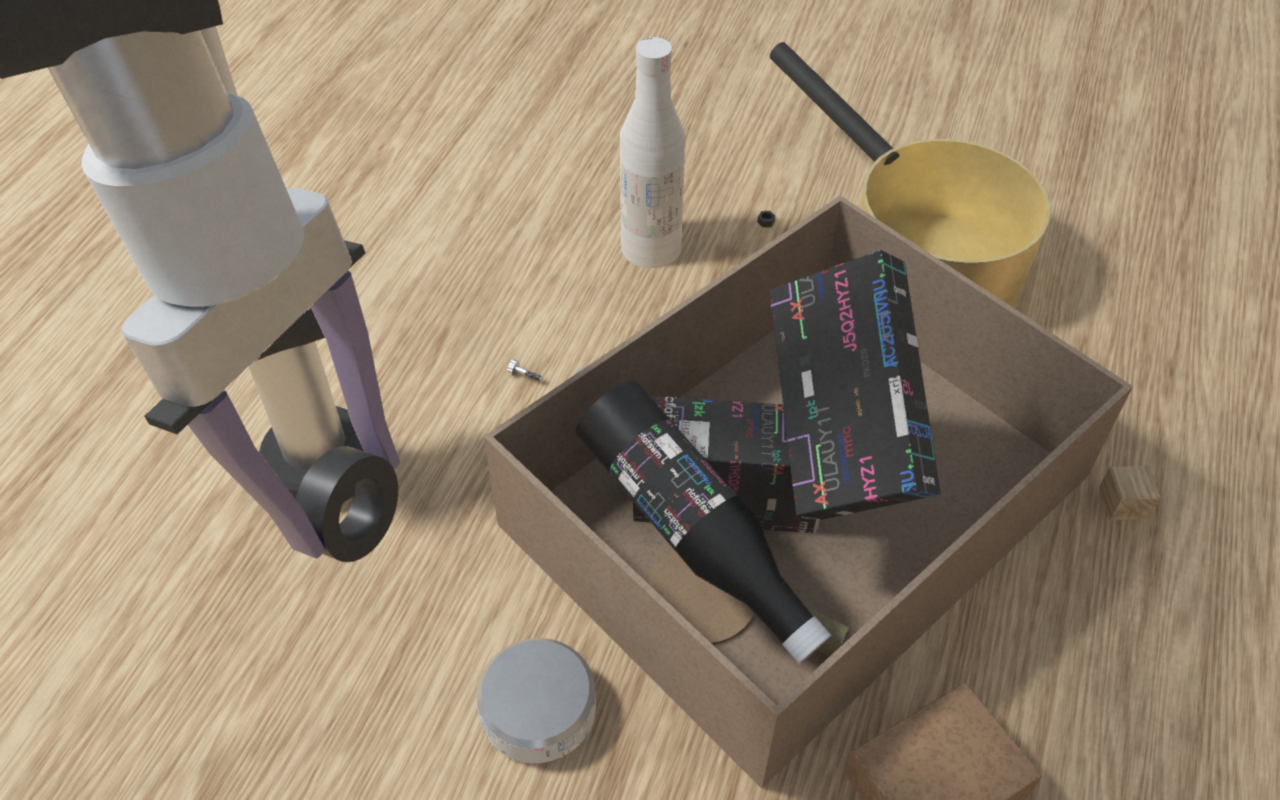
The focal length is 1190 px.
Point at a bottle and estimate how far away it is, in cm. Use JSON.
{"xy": [695, 511], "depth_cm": 83.1}
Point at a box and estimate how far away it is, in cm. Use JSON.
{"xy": [853, 389], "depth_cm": 85.6}
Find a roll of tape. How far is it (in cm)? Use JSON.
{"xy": [365, 510], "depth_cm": 60.9}
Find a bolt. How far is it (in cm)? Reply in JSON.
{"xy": [523, 371], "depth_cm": 107.3}
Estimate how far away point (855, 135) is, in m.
1.153
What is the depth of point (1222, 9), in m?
1.456
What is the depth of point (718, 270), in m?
1.169
